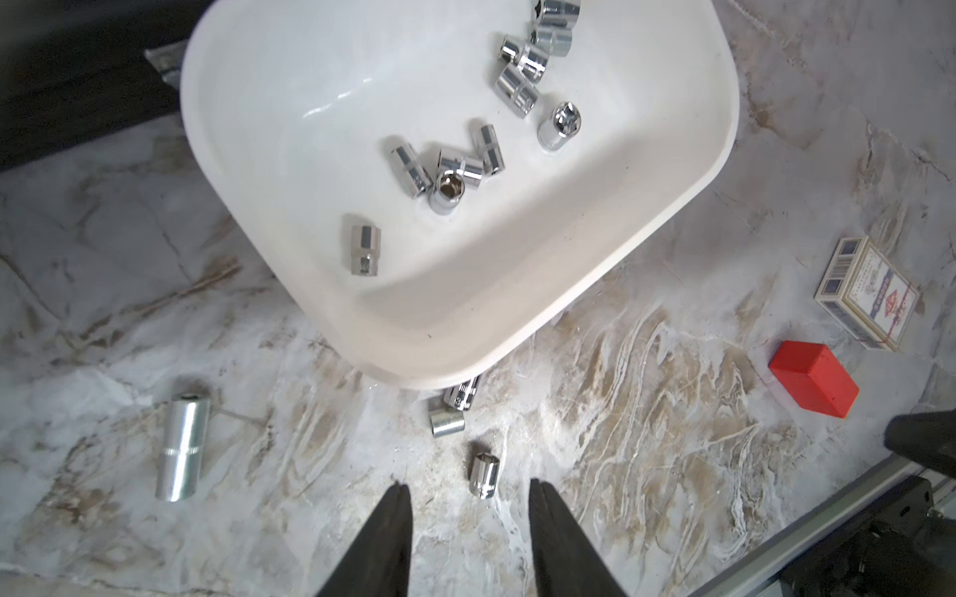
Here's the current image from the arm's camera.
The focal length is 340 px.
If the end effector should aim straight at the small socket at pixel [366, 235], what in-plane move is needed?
0.058 m to the left / 0.040 m up
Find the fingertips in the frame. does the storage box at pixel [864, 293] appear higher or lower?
higher
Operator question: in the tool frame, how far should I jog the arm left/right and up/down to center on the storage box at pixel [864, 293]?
0.331 m to the right / 0.027 m down
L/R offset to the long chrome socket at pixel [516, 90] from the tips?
0.026 m to the right
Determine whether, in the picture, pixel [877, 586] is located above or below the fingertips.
below
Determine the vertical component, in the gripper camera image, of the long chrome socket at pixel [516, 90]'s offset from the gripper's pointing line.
0.107 m up
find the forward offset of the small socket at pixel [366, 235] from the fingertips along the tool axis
0.118 m
